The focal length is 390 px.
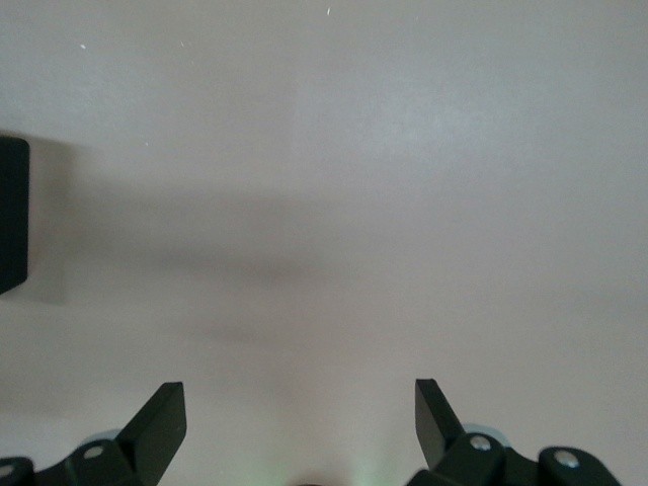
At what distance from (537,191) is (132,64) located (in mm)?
591

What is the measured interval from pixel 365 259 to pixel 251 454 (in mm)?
400

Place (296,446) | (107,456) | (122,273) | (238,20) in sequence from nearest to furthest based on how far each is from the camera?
1. (107,456)
2. (238,20)
3. (122,273)
4. (296,446)

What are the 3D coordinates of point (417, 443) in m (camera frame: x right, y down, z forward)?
(0.152, 0.333, 0.650)

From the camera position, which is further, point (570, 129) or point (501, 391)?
point (501, 391)

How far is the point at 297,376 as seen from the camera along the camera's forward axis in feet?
2.082

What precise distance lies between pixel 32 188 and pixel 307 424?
1.866 ft

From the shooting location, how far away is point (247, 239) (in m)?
0.587

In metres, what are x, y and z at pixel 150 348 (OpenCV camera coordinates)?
(-0.289, 0.171, 0.639)

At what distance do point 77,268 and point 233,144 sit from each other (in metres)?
0.323

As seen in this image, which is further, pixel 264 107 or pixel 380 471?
pixel 380 471

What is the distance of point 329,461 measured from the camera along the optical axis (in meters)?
0.669

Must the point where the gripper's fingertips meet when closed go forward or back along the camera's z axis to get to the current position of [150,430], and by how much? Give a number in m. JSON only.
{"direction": "back", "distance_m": 0.045}

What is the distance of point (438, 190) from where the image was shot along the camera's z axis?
21.78 inches

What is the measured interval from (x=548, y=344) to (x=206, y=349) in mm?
536

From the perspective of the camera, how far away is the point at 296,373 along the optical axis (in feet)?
2.077

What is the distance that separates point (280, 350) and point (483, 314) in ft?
1.045

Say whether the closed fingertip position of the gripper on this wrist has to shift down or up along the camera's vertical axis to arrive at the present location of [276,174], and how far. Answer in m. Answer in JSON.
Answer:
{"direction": "up", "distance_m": 0.160}

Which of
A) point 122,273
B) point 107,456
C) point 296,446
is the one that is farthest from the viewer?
point 296,446

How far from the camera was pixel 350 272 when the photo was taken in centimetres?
58.9

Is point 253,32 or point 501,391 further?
point 501,391

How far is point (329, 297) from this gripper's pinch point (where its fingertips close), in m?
0.437

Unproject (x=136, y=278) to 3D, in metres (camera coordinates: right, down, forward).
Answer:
(-0.299, 0.054, 0.612)

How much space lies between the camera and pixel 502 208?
0.553 meters

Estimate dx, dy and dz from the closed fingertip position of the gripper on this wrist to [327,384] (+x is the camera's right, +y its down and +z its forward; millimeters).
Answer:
(12, 167, 470)

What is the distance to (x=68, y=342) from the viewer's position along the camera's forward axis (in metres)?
0.645

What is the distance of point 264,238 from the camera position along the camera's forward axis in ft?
1.919
